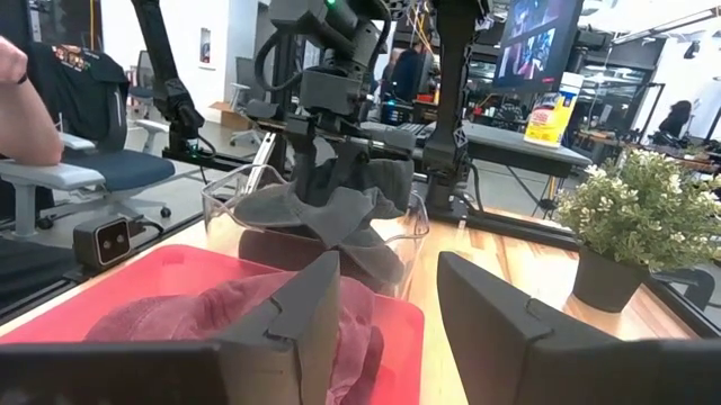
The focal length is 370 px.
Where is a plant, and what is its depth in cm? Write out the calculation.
Location: (639, 213)
Edge pixels: (629, 263), (658, 154)
Size in pixels = sqrt((658 - 629)**2 + (263 - 154)**2) = 113 px
True size ~ 13.8 cm
Distance from the camera = focal length * true size / size in pixels = 370 * 13.8 / 113 = 45.2 cm
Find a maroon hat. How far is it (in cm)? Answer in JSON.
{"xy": [178, 316], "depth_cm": 26.6}
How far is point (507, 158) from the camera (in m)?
1.031
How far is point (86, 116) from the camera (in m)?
2.084
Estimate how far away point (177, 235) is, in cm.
51.8
